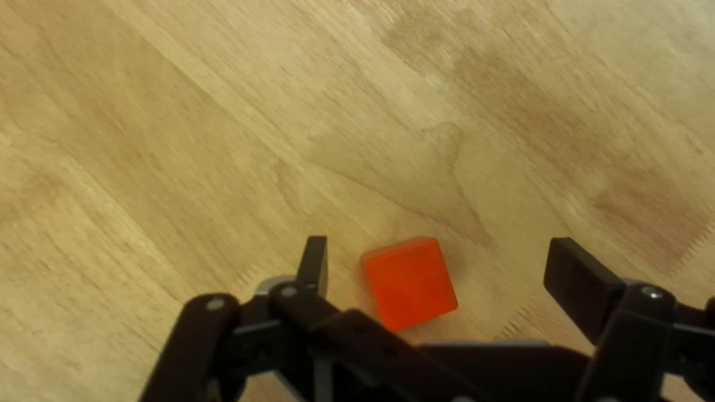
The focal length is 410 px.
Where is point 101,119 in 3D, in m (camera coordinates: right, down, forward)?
(-0.122, -0.040, 0.193)

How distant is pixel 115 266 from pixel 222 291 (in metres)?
0.051

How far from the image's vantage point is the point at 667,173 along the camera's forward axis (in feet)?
0.705

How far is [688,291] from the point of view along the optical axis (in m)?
0.213

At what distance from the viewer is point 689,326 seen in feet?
0.362

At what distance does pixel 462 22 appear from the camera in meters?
0.210

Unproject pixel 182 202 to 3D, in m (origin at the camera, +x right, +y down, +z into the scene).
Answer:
(-0.084, -0.001, 0.195)

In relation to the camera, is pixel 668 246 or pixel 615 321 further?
pixel 668 246

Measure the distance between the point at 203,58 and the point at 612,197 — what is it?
0.217 m

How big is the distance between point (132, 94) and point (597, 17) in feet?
0.783

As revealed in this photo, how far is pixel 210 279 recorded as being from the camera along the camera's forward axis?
0.194 m

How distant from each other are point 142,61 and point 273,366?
16.0 cm

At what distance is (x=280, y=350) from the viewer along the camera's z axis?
116 mm

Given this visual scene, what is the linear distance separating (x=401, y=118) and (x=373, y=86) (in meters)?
0.021

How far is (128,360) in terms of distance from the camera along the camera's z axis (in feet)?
0.623

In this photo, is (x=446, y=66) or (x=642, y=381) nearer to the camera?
(x=642, y=381)

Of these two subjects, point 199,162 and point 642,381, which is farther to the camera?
point 199,162

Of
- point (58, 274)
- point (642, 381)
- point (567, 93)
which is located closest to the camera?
point (642, 381)

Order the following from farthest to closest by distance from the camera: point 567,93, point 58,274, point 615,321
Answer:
point 567,93 → point 58,274 → point 615,321

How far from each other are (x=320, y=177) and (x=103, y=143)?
0.103 m

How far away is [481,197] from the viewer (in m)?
0.206

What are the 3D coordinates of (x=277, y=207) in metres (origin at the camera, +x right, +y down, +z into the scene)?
(-0.039, 0.002, 0.198)

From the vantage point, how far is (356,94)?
0.204 meters
